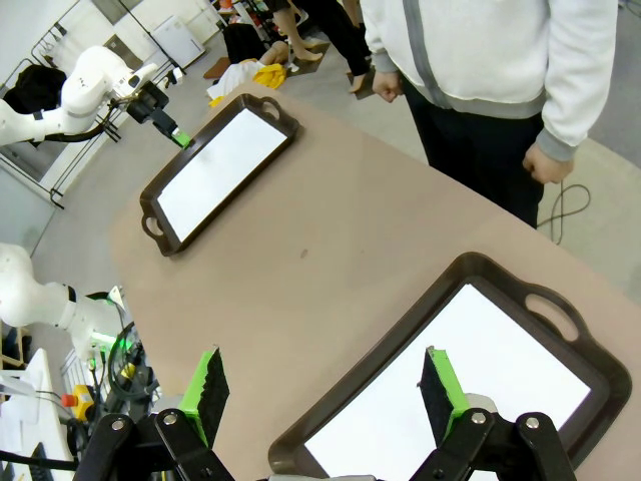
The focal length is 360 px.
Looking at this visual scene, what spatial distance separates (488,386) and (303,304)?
0.946 feet

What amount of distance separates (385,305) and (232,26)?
2.981 m

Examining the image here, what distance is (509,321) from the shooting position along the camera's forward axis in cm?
39.7

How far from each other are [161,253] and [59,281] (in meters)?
3.073

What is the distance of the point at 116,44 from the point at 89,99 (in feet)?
12.683

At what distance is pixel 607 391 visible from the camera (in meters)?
0.302

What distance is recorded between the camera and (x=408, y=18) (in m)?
0.460

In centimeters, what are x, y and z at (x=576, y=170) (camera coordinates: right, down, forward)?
(111.5, -35.7, 128.0)

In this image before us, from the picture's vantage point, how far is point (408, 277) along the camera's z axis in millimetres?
488

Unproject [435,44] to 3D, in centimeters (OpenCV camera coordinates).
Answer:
(17.2, -31.8, 47.0)

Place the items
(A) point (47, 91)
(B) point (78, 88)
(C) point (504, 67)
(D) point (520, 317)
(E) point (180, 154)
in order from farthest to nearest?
1. (A) point (47, 91)
2. (E) point (180, 154)
3. (B) point (78, 88)
4. (C) point (504, 67)
5. (D) point (520, 317)

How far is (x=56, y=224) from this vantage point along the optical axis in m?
3.481

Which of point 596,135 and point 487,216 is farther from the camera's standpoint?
point 596,135

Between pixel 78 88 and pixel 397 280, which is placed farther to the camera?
pixel 78 88

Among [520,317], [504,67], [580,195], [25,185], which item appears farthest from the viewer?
[25,185]

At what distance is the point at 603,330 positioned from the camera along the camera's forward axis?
0.340 m

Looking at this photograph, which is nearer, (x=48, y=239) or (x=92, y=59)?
(x=92, y=59)

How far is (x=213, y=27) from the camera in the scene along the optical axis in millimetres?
3805

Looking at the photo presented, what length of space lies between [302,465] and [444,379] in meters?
0.390

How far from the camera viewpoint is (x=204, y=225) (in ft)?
2.301

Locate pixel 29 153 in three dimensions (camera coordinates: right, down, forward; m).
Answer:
(-3.581, -1.200, 3.222)

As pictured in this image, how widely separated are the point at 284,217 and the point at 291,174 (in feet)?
0.317

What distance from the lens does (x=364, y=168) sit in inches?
23.86
